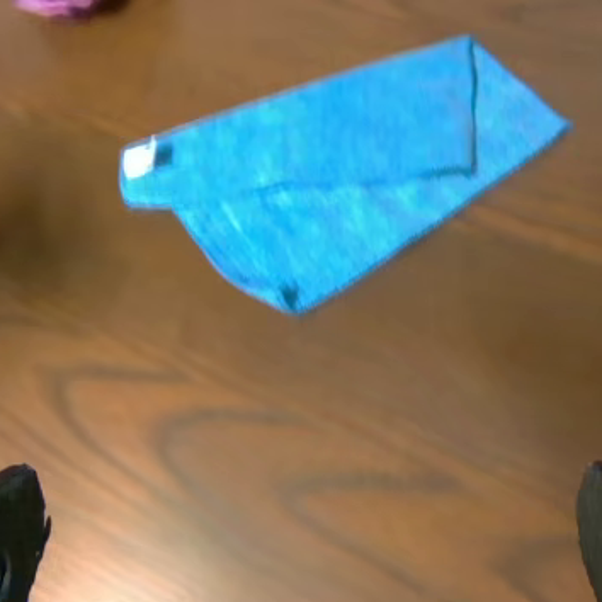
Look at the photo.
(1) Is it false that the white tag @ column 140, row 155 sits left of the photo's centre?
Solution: No
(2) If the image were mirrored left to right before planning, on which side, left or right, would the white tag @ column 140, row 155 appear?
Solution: Right
